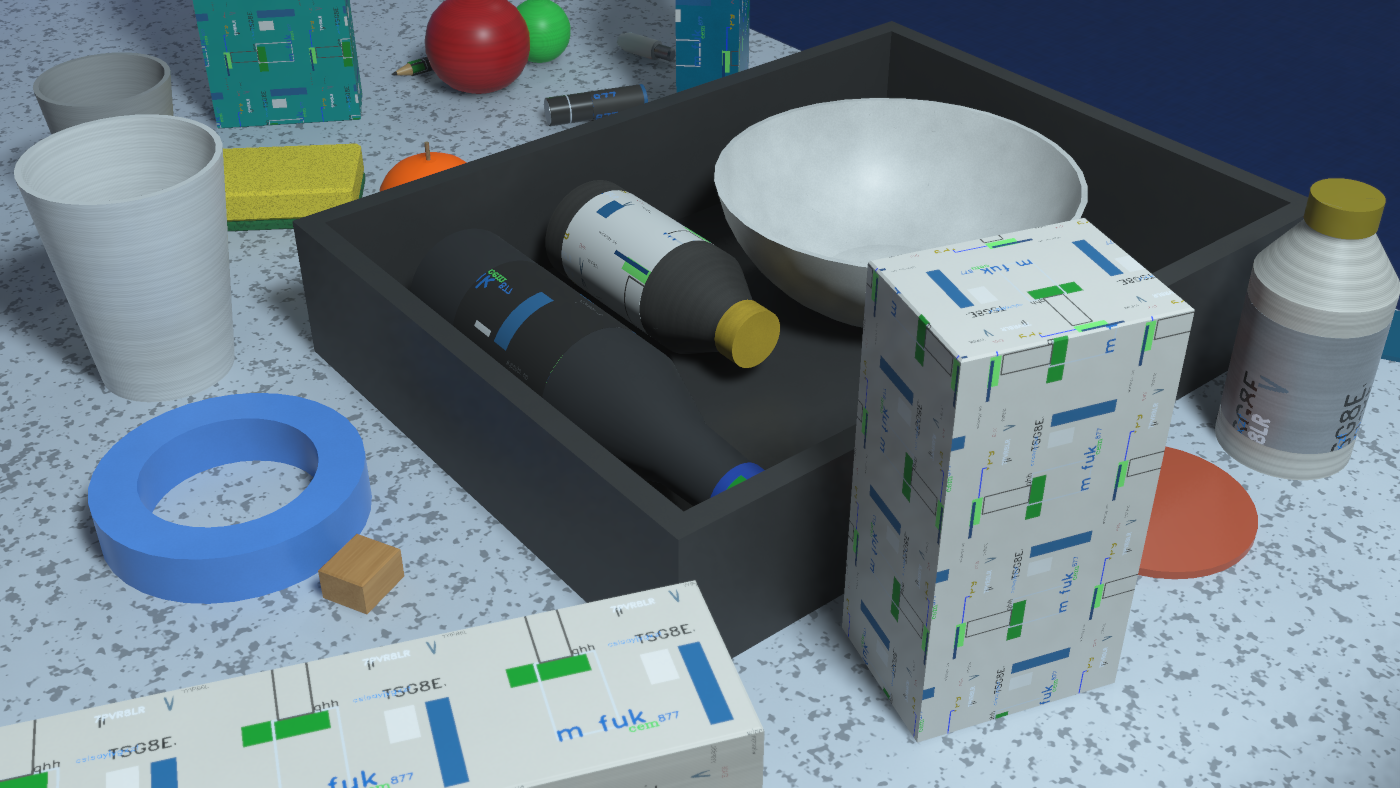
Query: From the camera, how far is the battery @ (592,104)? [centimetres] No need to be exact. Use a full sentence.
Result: The battery @ (592,104) appears at a camera distance of 100 centimetres.
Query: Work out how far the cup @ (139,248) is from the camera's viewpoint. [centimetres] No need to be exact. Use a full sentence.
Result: Measured from the camera, the cup @ (139,248) is 70 centimetres away.
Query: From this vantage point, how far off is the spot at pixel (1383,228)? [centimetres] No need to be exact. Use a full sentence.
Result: The z-distance from the camera to the spot at pixel (1383,228) is 213 centimetres.
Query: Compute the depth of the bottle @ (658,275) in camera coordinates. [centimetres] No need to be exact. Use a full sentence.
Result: The bottle @ (658,275) lies at roughly 76 centimetres from the camera.
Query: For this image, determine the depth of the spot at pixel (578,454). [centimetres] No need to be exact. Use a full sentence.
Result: Relative to the camera, the spot at pixel (578,454) sits at a depth of 60 centimetres.
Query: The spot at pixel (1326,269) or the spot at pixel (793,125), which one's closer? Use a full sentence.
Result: From the camera's viewpoint, the closer of the spot at pixel (793,125) and the spot at pixel (1326,269) is the spot at pixel (1326,269).
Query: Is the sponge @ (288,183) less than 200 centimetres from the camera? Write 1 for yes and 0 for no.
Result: 1
